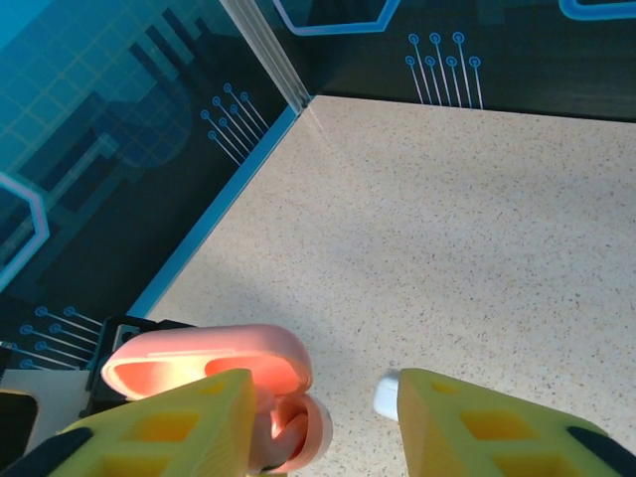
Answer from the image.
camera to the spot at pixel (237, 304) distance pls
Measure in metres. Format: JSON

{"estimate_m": 0.642}

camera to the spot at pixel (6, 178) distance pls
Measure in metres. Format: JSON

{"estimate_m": 0.581}

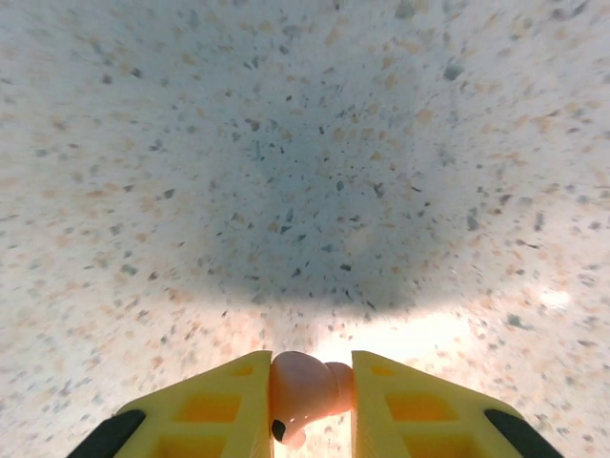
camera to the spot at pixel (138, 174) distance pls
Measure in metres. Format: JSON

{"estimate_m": 0.102}

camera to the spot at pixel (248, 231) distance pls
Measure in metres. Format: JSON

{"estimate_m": 0.103}

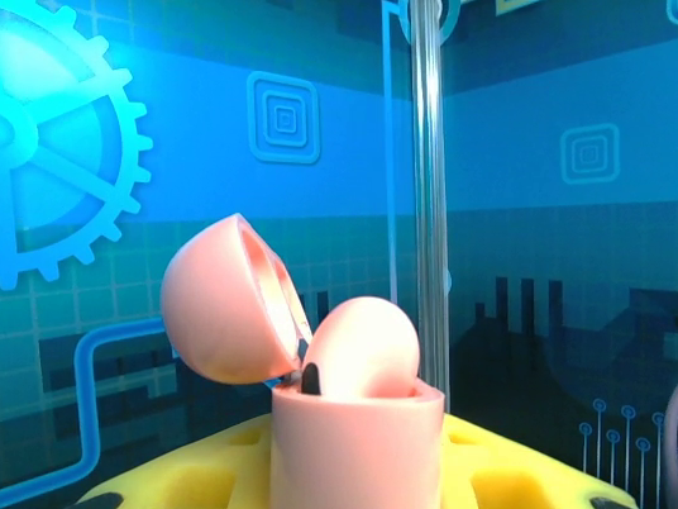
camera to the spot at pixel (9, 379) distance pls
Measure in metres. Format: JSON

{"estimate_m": 0.461}

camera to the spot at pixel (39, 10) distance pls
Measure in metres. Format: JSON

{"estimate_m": 0.479}

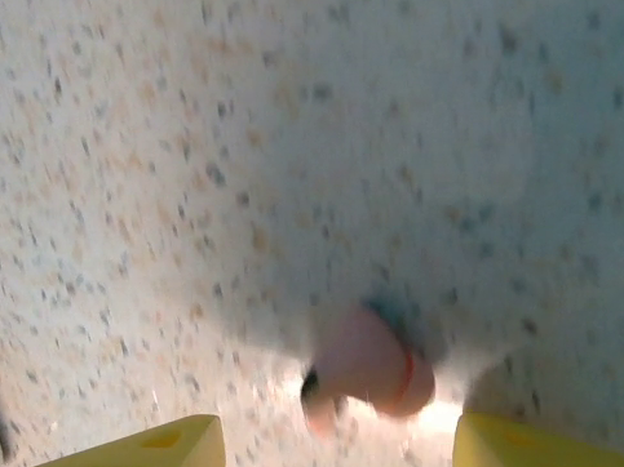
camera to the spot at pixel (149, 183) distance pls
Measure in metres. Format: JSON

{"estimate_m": 0.111}

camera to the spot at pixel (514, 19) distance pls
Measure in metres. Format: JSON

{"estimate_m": 0.072}

